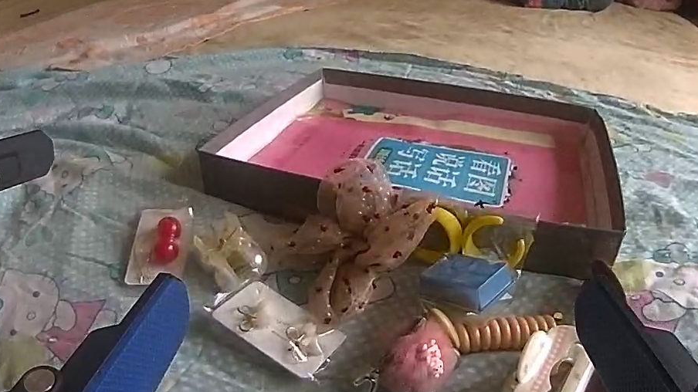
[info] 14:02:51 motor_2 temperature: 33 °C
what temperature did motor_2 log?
33 °C
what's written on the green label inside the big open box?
the label is blue, with chinese characters
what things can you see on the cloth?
open box, polka-dot scrunchie, red balls on a card, earrings, yellow curved pieces, blue block, coil, fluffy pink ball
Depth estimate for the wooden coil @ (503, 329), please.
23.3 centimetres
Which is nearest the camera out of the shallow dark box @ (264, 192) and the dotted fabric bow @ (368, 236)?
the dotted fabric bow
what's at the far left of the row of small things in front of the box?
a card with two shiny red balls
